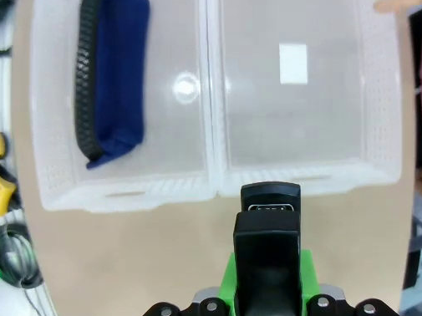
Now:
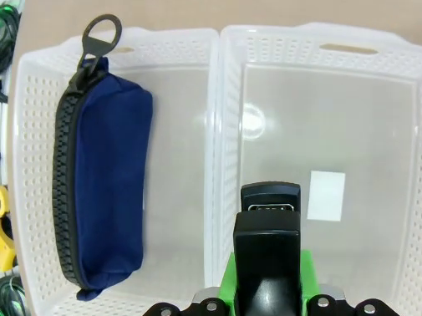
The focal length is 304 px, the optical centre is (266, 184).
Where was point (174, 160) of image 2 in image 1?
[168, 48]
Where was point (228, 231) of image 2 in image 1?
[219, 86]
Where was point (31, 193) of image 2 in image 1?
[43, 89]
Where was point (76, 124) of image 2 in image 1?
[98, 8]
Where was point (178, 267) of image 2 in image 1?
[175, 138]
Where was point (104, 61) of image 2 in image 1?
out of view
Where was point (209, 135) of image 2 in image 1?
[203, 6]
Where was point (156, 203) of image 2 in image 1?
[154, 85]
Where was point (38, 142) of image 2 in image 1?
[50, 48]
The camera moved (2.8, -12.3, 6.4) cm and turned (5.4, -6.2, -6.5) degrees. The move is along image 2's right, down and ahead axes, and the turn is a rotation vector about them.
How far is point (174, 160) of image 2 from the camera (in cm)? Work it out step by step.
Same point in image 1: (168, 48)
Lens distortion: too large to triangulate
Depth ≈ 30.0 cm
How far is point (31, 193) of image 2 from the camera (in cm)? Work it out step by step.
Same point in image 1: (43, 89)
Lens distortion: too large to triangulate
Depth ≈ 25.4 cm
